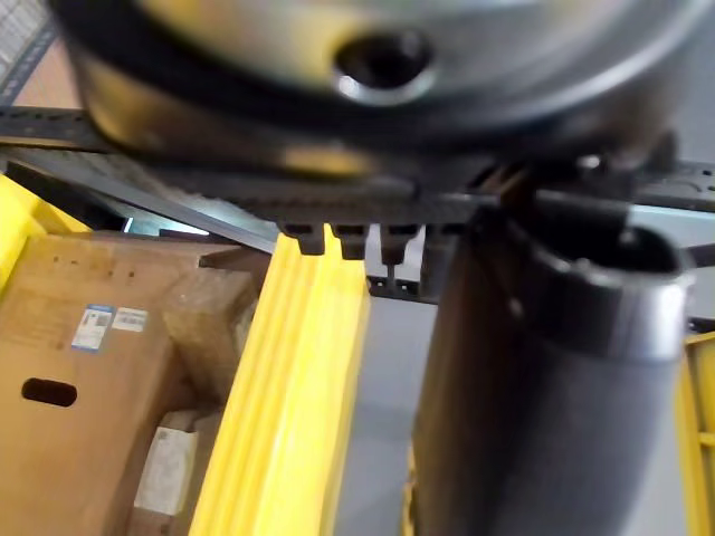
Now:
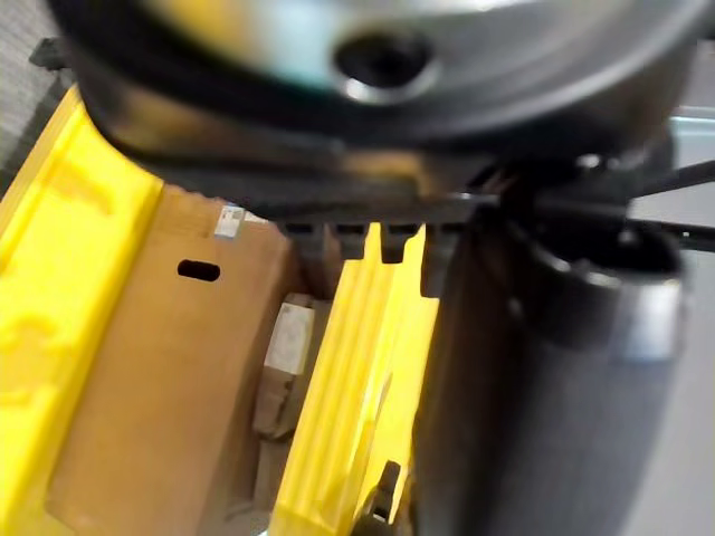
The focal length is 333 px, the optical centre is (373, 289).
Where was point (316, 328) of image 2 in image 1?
[200, 455]
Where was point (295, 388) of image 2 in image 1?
[172, 531]
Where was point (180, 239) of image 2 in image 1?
[27, 351]
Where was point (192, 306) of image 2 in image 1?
[44, 435]
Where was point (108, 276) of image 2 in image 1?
out of view
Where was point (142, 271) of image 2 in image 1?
out of view
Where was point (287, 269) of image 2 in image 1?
[162, 389]
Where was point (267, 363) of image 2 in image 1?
[138, 503]
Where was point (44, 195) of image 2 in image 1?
out of view
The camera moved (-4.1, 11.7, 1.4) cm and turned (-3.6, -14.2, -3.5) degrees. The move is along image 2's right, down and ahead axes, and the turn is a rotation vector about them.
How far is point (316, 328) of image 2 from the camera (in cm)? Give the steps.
In image 1: (200, 455)
Lens distortion: small
Without the rotation = (200, 455) rotated by (3.6, 14.2, 3.5) degrees = (290, 409)
Shift in y = 409 - 328 = 81 px
Pixels from centre = 409 - 289 = 120 px
Depth = (focal length * move down - pixels from centre * move ahead) / shift = (333 * 11.7 - 120 * 1.4) / 81 = (3896.1 - 168) / 81 = 3728.1 / 81 = 46.0 cm
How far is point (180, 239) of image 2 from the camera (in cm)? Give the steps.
In image 1: (27, 351)
Lens distortion: small
Without the rotation = (27, 351) rotated by (3.6, 14.2, 3.5) degrees = (166, 305)
Shift in y = 305 - 239 = 66 px
Pixels from centre = 305 - 289 = 16 px
Depth = (focal length * move down - pixels from centre * move ahead) / shift = (333 * 11.7 - 16 * 1.4) / 66 = (3896.1 - 22.4) / 66 = 3873.7 / 66 = 58.7 cm
